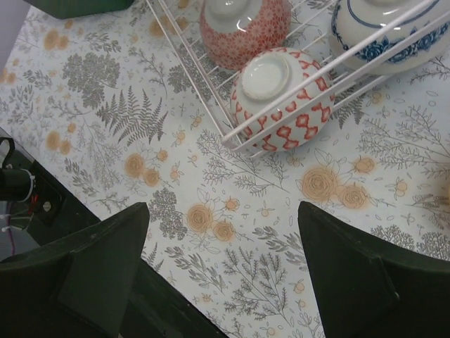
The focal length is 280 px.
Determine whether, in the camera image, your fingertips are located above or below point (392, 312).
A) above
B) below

A)

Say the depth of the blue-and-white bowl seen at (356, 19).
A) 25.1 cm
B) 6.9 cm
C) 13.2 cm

A)

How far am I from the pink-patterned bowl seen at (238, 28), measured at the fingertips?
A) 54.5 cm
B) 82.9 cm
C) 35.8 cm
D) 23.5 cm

D)

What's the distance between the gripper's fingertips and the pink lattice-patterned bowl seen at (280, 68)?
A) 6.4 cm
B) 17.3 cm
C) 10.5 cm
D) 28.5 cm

B)

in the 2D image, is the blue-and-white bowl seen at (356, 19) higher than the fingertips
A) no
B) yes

B)

